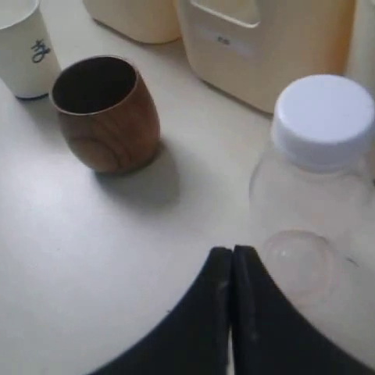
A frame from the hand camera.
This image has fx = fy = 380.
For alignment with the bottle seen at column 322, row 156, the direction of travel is right.
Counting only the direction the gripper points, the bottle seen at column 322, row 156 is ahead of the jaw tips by 3.7 cm.
